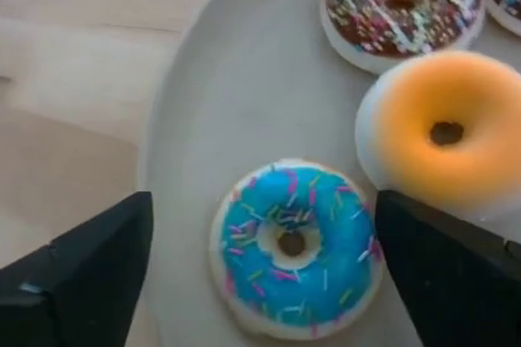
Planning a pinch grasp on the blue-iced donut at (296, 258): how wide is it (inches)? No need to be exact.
About 2 in, judging by the image.
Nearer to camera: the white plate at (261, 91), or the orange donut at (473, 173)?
Looks like the orange donut.
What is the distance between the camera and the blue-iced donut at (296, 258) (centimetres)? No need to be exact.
11 cm.
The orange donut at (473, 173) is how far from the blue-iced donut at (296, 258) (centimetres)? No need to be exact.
My estimate is 5 cm.
